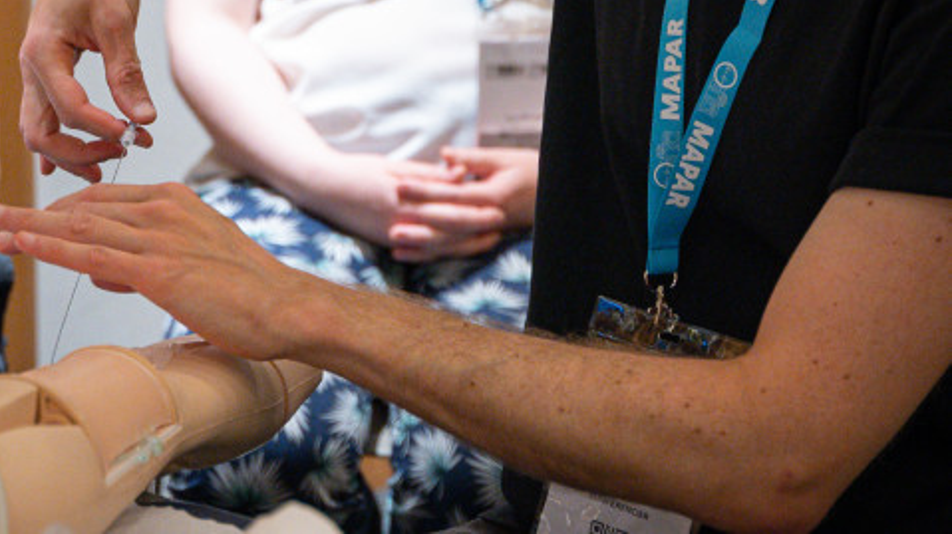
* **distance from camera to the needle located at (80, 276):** 109 cm.
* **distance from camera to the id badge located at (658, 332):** 106 cm.
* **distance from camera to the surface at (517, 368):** 96 cm.
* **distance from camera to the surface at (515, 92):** 146 cm.
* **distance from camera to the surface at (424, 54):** 147 cm.
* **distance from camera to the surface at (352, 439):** 131 cm.
